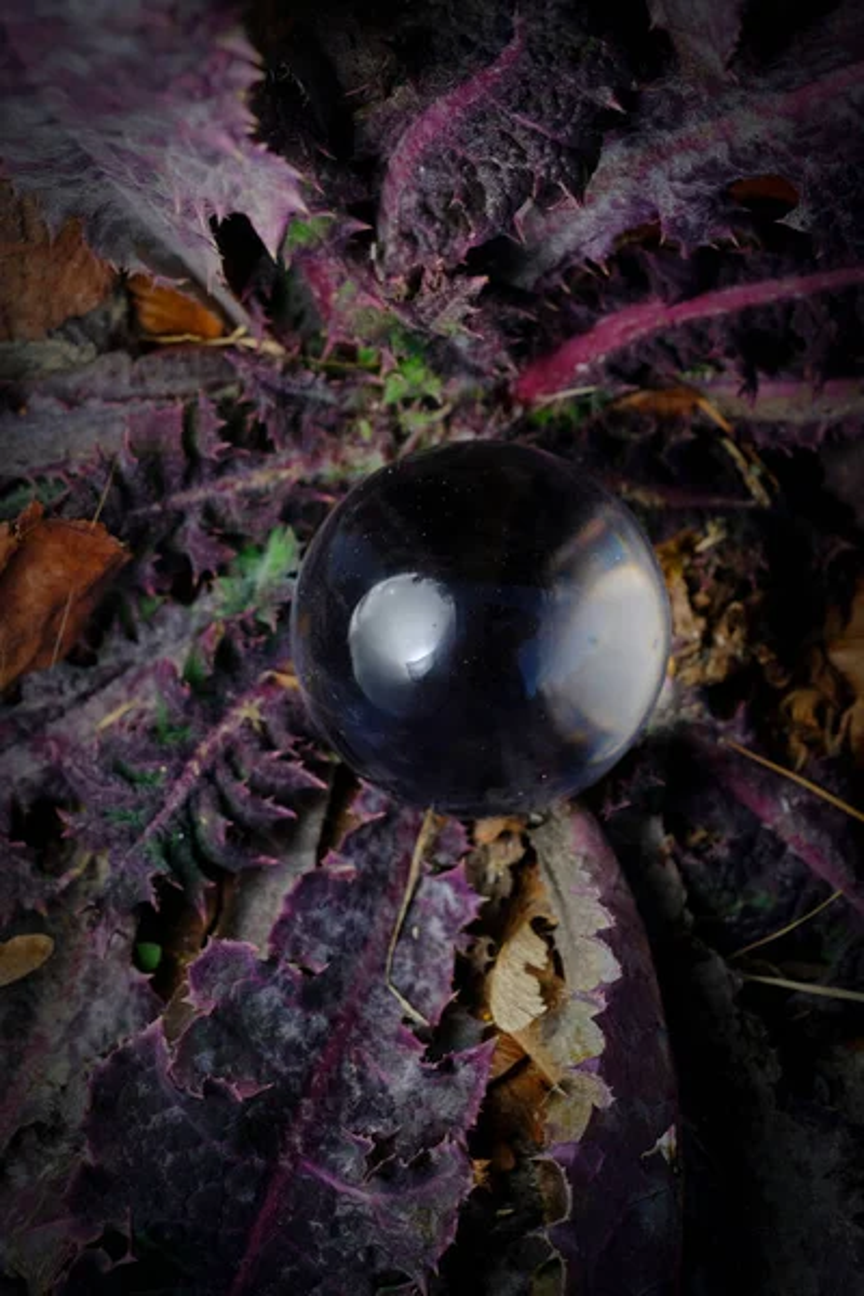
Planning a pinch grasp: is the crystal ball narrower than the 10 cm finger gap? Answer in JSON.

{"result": true}

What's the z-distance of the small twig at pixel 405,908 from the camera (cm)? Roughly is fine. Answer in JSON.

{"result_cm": 40}

